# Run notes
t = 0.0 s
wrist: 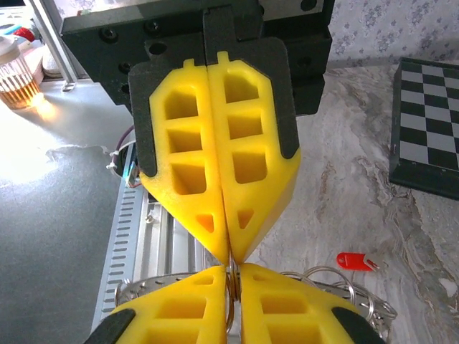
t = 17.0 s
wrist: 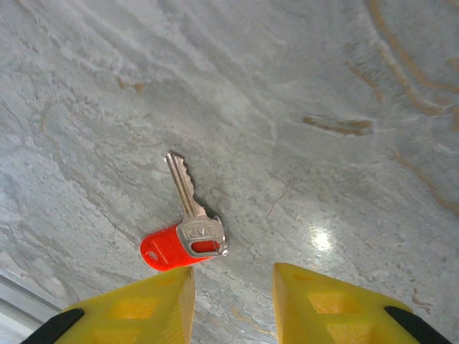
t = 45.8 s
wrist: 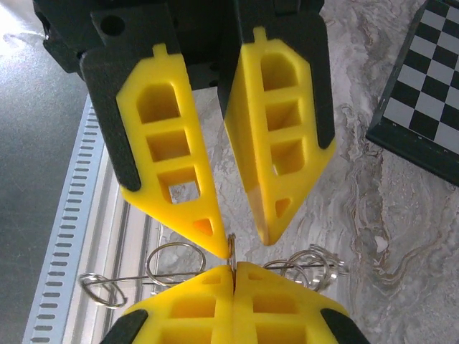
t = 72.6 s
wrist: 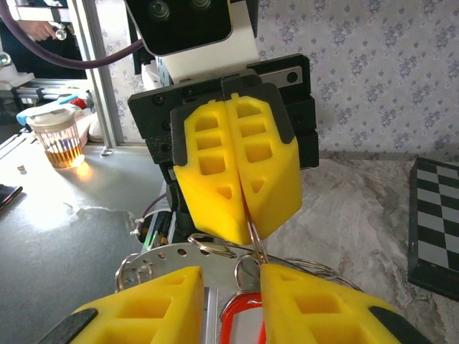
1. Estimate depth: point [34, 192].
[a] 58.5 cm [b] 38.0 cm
[a] 58.5 cm
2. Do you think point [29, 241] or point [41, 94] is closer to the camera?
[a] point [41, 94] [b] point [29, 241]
[b] point [29, 241]
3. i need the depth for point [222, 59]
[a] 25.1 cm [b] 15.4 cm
[b] 15.4 cm
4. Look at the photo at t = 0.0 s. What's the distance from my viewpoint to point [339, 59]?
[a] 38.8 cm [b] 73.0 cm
[b] 73.0 cm
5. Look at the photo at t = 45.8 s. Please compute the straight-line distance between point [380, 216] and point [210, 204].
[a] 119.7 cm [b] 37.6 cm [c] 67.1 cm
[b] 37.6 cm
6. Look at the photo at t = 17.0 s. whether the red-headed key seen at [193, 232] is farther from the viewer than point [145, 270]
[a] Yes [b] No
[b] No
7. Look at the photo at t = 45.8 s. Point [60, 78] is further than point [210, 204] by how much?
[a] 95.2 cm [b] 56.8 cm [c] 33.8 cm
[c] 33.8 cm
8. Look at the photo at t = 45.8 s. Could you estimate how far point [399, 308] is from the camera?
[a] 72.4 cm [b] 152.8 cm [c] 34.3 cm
[c] 34.3 cm
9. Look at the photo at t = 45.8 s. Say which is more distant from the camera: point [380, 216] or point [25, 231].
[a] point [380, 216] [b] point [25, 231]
[a] point [380, 216]
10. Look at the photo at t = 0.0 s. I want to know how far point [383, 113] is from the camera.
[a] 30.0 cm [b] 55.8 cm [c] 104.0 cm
[b] 55.8 cm
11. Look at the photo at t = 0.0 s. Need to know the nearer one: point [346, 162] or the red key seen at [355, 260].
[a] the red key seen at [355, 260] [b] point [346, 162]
[a] the red key seen at [355, 260]
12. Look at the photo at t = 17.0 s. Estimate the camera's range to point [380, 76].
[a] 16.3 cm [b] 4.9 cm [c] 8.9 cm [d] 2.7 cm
[c] 8.9 cm
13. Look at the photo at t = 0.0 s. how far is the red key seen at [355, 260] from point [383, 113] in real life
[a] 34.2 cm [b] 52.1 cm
[a] 34.2 cm
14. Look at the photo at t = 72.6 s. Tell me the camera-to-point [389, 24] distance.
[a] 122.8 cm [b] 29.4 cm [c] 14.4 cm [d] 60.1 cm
[d] 60.1 cm
